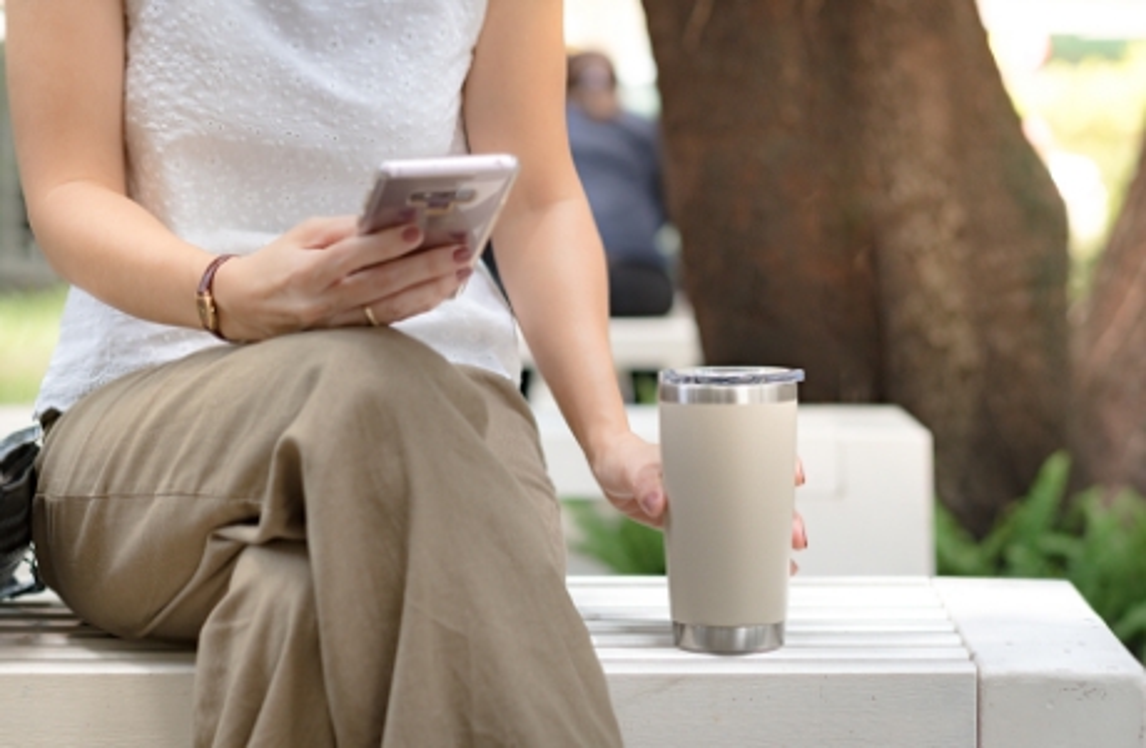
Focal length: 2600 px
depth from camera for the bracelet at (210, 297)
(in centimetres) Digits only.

168.9

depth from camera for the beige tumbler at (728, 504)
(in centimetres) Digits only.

173.1

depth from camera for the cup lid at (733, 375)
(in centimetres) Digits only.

171.0

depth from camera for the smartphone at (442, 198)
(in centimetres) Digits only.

153.4

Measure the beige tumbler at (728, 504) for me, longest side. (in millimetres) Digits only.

189

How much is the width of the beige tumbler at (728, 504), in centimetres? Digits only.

8.3

